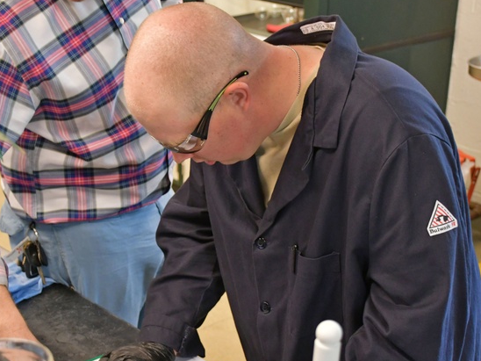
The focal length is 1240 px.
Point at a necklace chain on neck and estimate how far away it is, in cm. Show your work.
Position in the image: (299, 68)
Endpoints: (291, 46), (301, 92)
Size in the image = √((301 − 291)² + (92 − 46)²) = 47 px
Physical size ≈ 8.2 cm
Distance from the camera = focal length × physical size / size in the image = 1240 × 8.2 / 47 = 216.3 cm
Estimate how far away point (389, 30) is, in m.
4.442
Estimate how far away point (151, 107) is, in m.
2.011
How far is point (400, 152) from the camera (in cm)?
197.4
